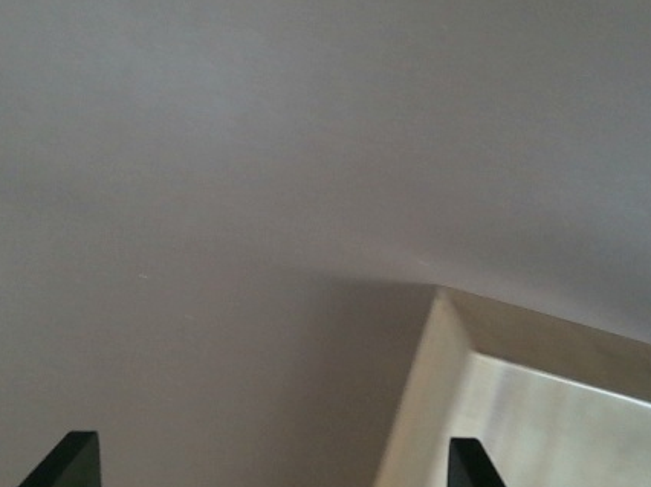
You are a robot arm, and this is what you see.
What's farther from the viewpoint: the spot at pixel (468,283) or the spot at pixel (625,474)? -> The spot at pixel (468,283).
What's the z-distance of the spot at pixel (103,51) from the camera (cm)? No need to be exact. -> 61 centimetres.
How far is the spot at pixel (124,264) from where the picture was taken (cm)? No need to be exact. -> 64 centimetres.
Camera-to-spot at pixel (460,240) range (cm)? No need to be exact. -> 61 centimetres.
please estimate depth for the spot at pixel (401,457)
Give it in cm. No need to be exact. -> 58 centimetres.
